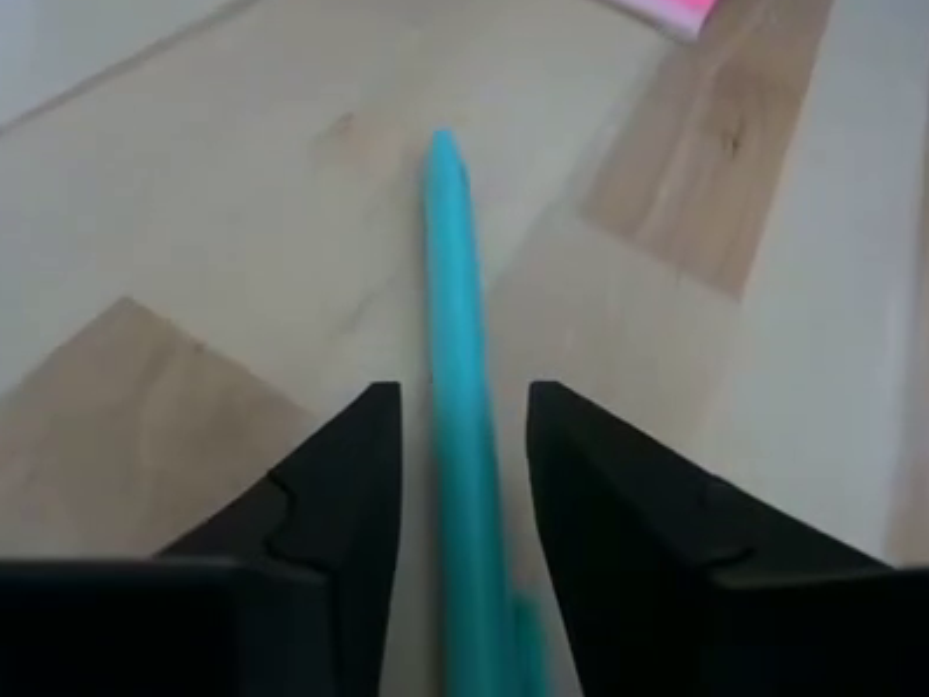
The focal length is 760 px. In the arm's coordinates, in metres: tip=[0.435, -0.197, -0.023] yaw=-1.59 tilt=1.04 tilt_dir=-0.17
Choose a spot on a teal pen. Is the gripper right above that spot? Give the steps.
Teal pen: pixel (466, 447)
Spot straight below the gripper: (460, 436)
Offset right in the image ≈ 0.001 m
Offset up in the image ≈ -0.002 m
Image right, in the arm's axes = (cos(yaw), sin(yaw)) = (cos(-1.59), sin(-1.59)) = (-0.019, -1.000)
Image up, in the arm's axes = (-sin(yaw), cos(yaw)) = (1.000, -0.019)
Move = offset right · image right + offset up · image up = 0.001 · (-0.019, -1.000) + (-0.002) · (1.000, -0.019) = (-0.002, -0.001) m
Goal = tip + move = (0.435, -0.197) + (-0.002, -0.001) = (0.433, -0.198) m
Length of the move = √((-0.002)² + (-0.001)²) = 0.002 m
Lined up (within 0.02 m)? 0.002 < 0.02, so yes
